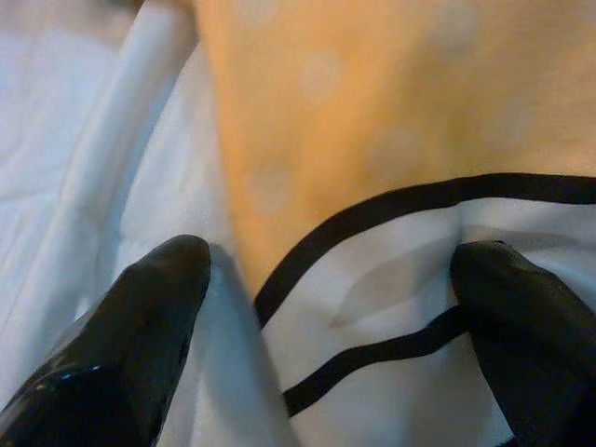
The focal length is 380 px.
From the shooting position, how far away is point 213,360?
0.099 metres

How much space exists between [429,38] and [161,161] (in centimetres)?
7.6

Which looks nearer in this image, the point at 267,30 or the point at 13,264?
the point at 267,30

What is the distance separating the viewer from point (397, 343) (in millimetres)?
87

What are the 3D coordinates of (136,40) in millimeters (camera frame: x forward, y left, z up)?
(104, 46, 51)

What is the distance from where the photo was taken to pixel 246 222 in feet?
0.295

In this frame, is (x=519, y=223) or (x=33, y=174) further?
(x=33, y=174)

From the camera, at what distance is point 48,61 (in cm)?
12.3

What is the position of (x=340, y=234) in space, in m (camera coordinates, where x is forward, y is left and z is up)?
(0.084, -0.009, -0.002)

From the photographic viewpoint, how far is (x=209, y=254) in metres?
0.097

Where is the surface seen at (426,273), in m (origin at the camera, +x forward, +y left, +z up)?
(0.087, -0.029, -0.011)

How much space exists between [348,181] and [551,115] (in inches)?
1.84

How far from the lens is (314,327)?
0.087 meters

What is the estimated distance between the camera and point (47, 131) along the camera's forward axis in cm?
11.3

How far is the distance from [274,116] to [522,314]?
0.063m

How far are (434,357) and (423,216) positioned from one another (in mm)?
33

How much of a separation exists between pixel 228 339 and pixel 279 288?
0.022m

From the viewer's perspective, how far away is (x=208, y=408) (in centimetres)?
10.0

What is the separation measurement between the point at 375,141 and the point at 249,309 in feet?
0.167

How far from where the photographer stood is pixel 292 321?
88 millimetres
